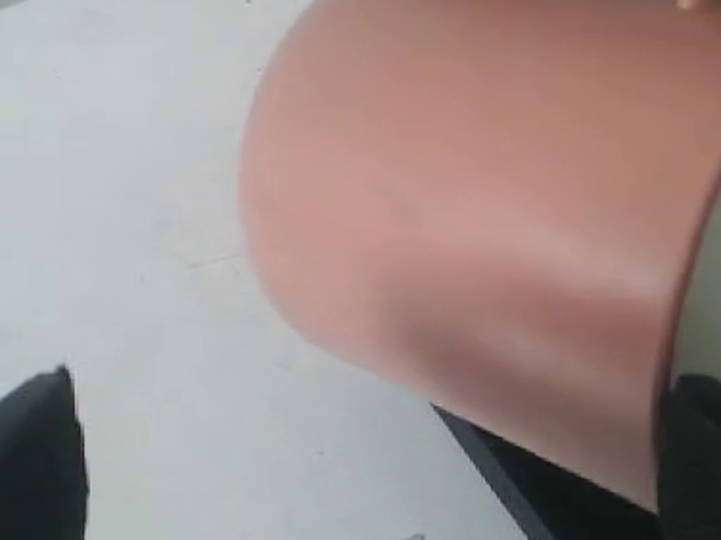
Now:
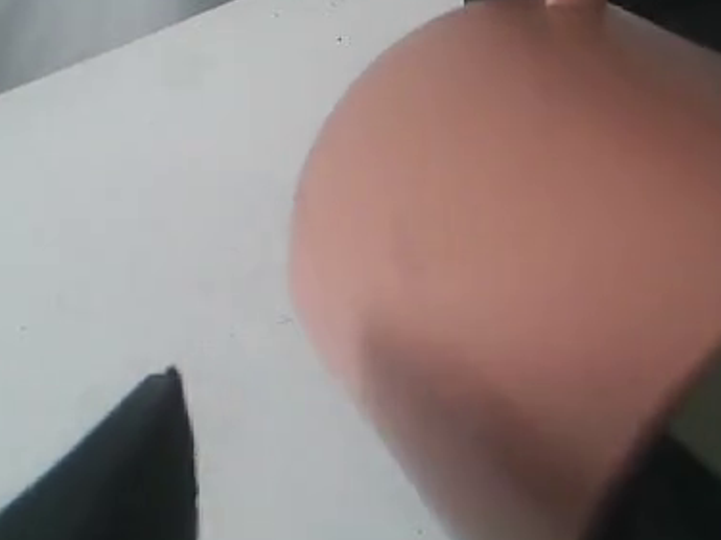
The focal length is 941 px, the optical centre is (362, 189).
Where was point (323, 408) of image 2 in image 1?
[230, 343]
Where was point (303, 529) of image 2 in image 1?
[211, 452]
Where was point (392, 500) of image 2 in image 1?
[295, 424]
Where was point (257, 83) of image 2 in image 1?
[168, 41]
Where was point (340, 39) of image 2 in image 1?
[250, 1]
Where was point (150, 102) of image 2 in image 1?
[59, 57]
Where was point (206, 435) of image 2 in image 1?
[116, 370]
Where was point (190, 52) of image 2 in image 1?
[100, 10]
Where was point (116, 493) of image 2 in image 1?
on the gripper
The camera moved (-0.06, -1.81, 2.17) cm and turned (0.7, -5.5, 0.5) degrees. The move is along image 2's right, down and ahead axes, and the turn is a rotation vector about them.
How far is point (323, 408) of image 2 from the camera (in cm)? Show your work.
Match in image 1: (230, 343)
Lens distortion: small
Without the rotation = (230, 343) rotated by (-0.7, 5.5, -0.5) degrees = (322, 354)
Disparity in y = 354 − 408 = -54 px
Pixels from centre = 354 − 189 = 165 px
Depth = (focal length × move down − pixels from centre × move ahead) / disparity = (941 × (-1.81) − 165 × 2.17) / (-54) = (-1703.21 − 358.05) / (-54) = -2061.26 / (-54) = 38.2 cm
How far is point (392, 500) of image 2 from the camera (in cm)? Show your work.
Match in image 1: (295, 424)
Lens distortion: small
Without the rotation = (295, 424) rotated by (-0.7, 5.5, -0.5) degrees = (387, 436)
Disparity in y = 436 − 500 = -64 px
Pixels from centre = 436 − 189 = 247 px
Depth = (focal length × move down − pixels from centre × move ahead) / disparity = (941 × (-1.81) − 247 × 2.17) / (-64) = (-1703.21 − 535.99) / (-64) = -2239.2 / (-64) = 35.0 cm
